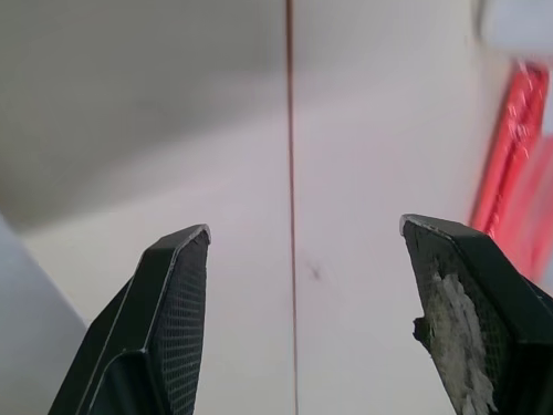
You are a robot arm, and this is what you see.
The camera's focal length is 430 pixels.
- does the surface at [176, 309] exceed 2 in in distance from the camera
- yes
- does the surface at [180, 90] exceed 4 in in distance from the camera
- yes
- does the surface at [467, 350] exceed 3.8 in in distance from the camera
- no
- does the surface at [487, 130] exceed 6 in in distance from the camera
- yes
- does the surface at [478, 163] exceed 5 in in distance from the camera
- yes
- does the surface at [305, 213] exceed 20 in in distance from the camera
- no
